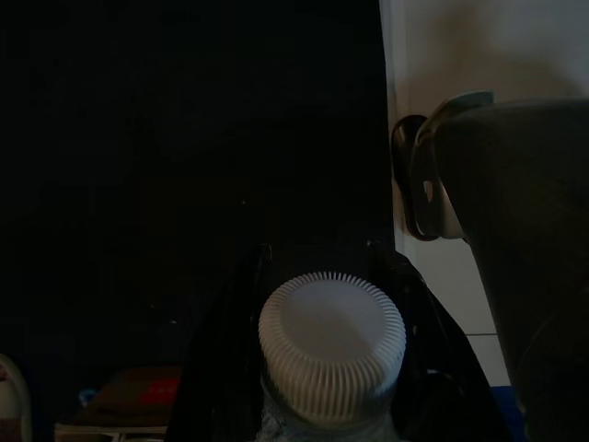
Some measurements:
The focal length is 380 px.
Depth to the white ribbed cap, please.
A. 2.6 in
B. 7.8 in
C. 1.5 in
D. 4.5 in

A

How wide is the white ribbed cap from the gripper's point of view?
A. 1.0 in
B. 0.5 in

A

